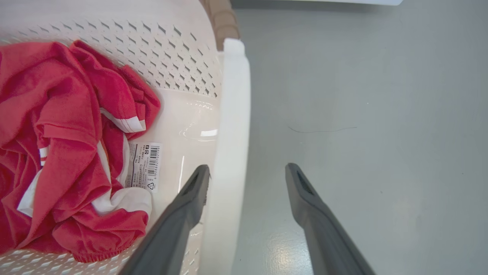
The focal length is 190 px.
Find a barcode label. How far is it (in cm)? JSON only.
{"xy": [143, 175], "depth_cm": 20.8}
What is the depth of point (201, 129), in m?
0.22
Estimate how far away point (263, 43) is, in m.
0.23
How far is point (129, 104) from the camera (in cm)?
18.3
